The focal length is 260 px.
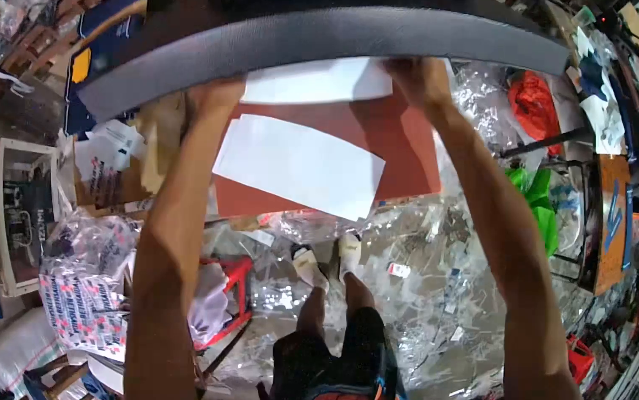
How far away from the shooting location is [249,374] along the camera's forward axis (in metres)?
1.241

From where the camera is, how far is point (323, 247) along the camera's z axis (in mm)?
1273

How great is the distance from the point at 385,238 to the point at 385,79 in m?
0.953

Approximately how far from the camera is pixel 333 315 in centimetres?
122.3

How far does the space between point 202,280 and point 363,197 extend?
757 mm

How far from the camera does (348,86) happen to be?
1.300 ft

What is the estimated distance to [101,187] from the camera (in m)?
0.682

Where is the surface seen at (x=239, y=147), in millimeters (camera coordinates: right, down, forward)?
(-130, -86, 405)

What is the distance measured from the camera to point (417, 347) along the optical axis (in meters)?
1.241

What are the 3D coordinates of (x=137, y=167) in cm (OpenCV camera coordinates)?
(-60.2, -11.2, 70.1)

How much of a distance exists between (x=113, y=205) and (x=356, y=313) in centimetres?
90.8

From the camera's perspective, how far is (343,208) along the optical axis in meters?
0.413

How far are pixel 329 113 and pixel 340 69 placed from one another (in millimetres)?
79

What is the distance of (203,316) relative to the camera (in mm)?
765

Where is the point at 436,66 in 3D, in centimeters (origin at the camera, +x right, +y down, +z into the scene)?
(17.3, -19.2, 31.3)

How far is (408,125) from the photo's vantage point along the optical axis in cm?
42.1
